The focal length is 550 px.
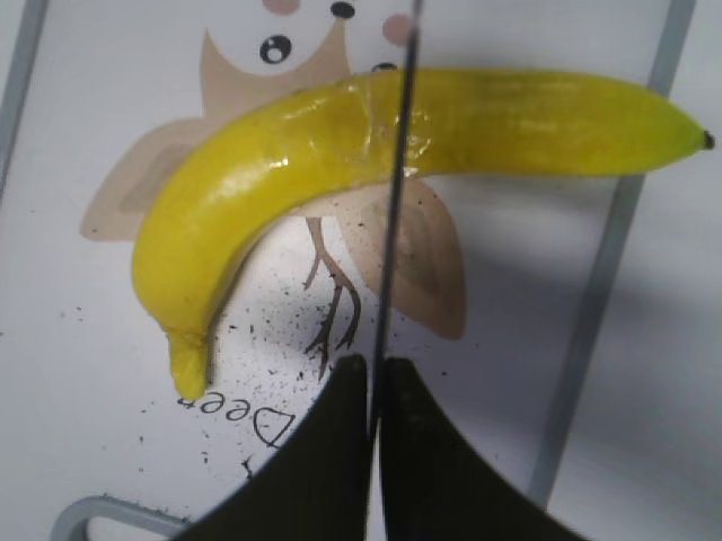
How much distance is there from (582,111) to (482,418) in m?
0.109

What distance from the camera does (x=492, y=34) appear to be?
0.190 m

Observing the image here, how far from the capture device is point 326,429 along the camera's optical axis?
0.286 feet

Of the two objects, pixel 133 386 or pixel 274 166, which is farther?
pixel 133 386

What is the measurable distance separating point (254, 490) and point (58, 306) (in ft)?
0.543

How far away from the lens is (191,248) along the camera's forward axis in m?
0.171

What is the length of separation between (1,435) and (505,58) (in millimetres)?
229

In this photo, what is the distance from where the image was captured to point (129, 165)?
0.199m

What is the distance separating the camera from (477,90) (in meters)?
0.159

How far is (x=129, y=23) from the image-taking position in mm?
195

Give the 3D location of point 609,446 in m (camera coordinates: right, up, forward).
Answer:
(0.088, -0.070, 0.201)

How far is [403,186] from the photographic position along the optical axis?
192 millimetres

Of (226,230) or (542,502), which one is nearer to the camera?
(226,230)

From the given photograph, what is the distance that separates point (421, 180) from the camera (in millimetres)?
192

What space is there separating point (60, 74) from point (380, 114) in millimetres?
121

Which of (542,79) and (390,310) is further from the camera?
(390,310)

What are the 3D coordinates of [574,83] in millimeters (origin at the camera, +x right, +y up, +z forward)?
(60, 48, 159)
